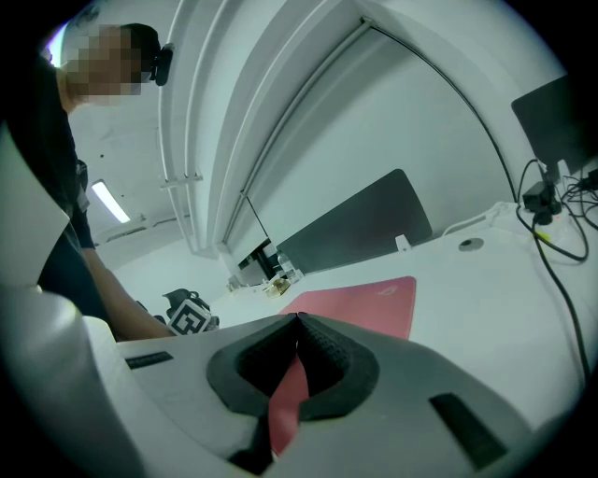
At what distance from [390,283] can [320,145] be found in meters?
0.809

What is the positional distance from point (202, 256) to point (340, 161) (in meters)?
3.641

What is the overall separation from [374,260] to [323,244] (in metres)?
0.239

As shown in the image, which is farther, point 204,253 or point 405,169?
point 204,253

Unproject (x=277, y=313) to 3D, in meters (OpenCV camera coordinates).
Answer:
(-0.083, 0.289, 0.525)

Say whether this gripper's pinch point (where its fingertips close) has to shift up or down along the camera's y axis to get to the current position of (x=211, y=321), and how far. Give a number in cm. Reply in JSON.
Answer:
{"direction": "down", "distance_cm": 11.9}

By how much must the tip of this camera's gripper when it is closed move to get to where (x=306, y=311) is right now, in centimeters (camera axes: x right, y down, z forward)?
(3.0, 17.2, 31.6)

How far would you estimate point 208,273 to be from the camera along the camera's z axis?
3042mm

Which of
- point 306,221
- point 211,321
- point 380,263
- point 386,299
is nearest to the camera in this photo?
point 211,321

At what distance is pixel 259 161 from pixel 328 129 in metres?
0.695

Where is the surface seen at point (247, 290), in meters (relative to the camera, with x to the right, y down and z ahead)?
(-0.593, 0.577, 1.524)

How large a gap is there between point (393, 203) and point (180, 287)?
4.011 meters

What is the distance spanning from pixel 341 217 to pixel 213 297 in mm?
3516

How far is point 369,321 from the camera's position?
0.240 metres

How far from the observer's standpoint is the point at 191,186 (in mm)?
1236

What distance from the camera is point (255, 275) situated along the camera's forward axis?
1.403 m

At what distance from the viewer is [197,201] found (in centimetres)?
151.0

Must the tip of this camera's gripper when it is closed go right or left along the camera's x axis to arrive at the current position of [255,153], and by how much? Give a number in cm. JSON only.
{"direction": "left", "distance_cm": 36.6}

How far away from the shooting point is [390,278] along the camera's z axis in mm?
337

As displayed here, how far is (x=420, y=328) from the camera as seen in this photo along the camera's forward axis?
157mm

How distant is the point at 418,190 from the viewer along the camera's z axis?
1.666 feet

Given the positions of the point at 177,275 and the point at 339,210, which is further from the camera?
the point at 177,275

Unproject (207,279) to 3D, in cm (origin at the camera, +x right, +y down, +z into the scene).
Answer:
(-217.3, 93.2, 298.8)

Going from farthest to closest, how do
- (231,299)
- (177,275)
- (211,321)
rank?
1. (177,275)
2. (231,299)
3. (211,321)

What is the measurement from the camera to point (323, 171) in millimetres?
803

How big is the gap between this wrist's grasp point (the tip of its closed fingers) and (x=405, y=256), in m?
0.441

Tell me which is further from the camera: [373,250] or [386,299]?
[373,250]
